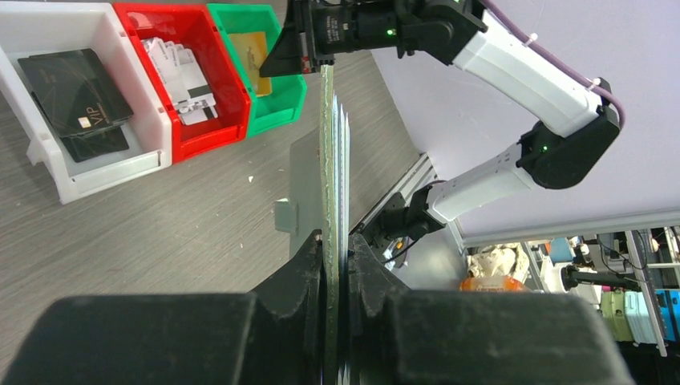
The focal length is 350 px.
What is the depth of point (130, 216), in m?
0.414
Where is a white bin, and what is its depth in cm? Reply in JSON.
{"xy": [43, 27], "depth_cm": 34.0}
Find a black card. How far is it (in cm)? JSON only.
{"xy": [86, 107], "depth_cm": 37.5}
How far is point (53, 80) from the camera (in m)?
0.359
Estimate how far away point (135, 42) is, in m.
0.379
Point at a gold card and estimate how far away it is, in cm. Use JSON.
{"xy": [248, 43], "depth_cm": 56.3}
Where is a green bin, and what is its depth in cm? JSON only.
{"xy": [239, 19], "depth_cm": 52.5}
